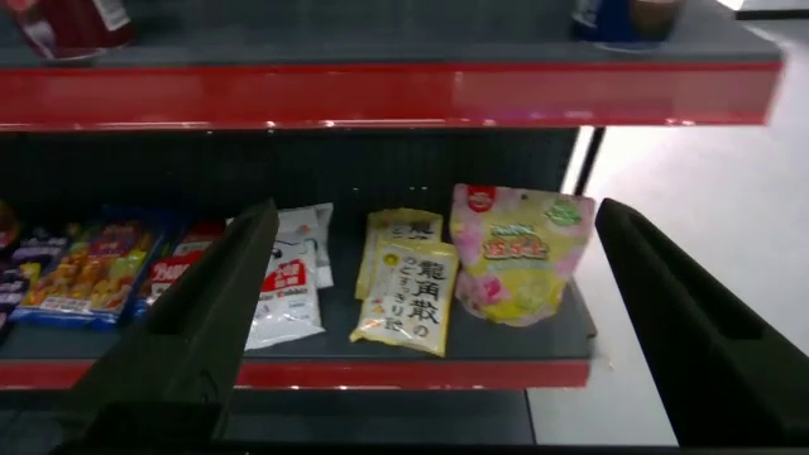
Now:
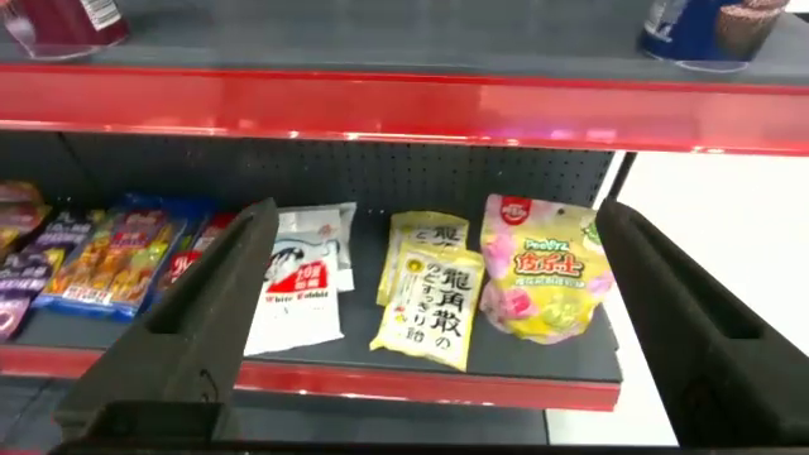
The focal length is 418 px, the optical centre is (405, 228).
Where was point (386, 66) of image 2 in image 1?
[341, 58]
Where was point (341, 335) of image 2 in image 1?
[322, 329]
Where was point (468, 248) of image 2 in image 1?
[442, 240]
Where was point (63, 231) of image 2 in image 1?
[39, 245]
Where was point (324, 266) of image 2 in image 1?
[302, 264]
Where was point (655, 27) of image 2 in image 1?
[580, 14]
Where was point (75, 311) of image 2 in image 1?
[53, 322]
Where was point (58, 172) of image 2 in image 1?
[31, 187]
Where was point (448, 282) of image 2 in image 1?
[423, 273]
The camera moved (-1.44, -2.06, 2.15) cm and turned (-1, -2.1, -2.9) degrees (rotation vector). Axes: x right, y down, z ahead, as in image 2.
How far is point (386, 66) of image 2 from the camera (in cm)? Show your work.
Same point in image 1: (341, 58)
Lens distortion: small
Without the rotation = (341, 58) rotated by (1, 2.1, 2.9) degrees = (365, 48)
Parallax in x = 365 - 386 = -21 px
Pixels from centre = 365 - 405 = -40 px
Depth = (focal length * move right - pixels from centre * move ahead) / parallax = (418 * (-1.44) - (-40) * 2.15) / (-21) = (-601.92 - (-86)) / (-21) = -515.92 / (-21) = 24.6 cm
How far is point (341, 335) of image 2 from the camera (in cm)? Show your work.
Same point in image 1: (322, 329)
Lens distortion: small
Without the rotation = (322, 329) rotated by (1, 2.1, 2.9) degrees = (333, 317)
Parallax in y = 317 - 335 = -18 px
Pixels from centre = 317 - 228 = 89 px
Depth = (focal length * move down - pixels from centre * move ahead) / parallax = (418 * (-2.06) - 89 * 2.15) / (-18) = (-861.08 - 191.35) / (-18) = -1052.43 / (-18) = 58.5 cm
